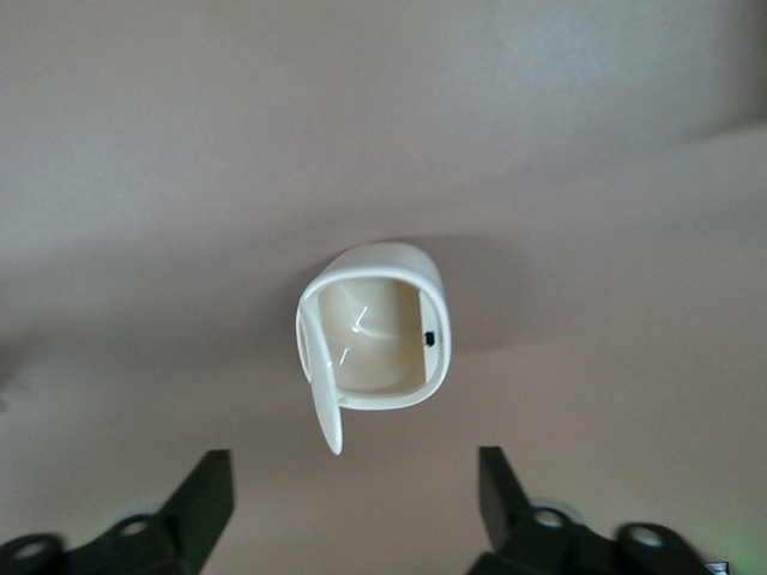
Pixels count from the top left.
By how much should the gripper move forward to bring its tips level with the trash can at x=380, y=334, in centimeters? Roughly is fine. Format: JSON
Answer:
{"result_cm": 34}
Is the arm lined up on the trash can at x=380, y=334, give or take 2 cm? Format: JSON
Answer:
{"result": false}
